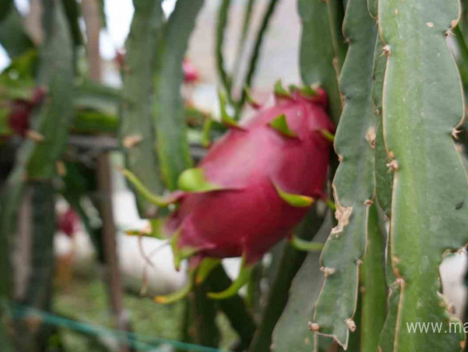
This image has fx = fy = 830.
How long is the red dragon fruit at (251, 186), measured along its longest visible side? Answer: Probably 140 millimeters.
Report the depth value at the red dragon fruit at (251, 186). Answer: The red dragon fruit at (251, 186) sits about 431 millimeters away.
